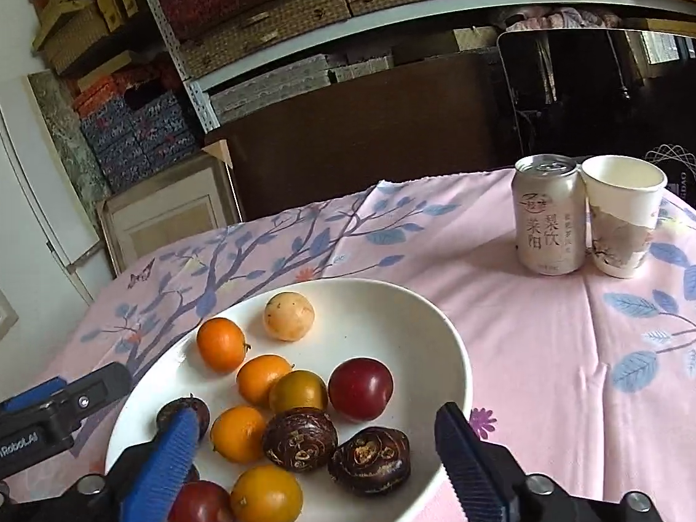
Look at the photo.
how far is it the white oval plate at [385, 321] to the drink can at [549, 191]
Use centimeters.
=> approx. 16.2 cm
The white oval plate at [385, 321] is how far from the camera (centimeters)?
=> approx. 28.3 cm
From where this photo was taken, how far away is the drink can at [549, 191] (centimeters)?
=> approx. 23.4 cm
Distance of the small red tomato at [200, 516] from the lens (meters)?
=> approx. 0.169 m
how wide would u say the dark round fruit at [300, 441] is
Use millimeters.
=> approx. 42 mm
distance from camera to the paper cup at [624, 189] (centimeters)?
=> approx. 18.8 cm
